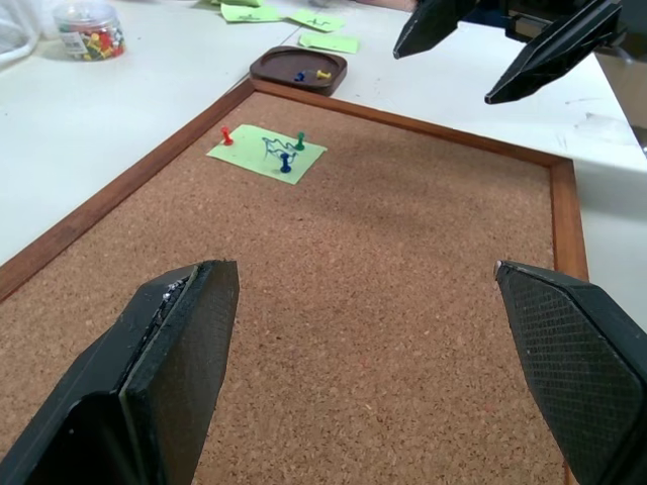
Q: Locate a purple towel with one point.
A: No purple towel visible.
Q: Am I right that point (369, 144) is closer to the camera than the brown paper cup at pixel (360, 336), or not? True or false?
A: No brown paper cup in this image.
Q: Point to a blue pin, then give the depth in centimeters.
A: (300, 75), 40 cm
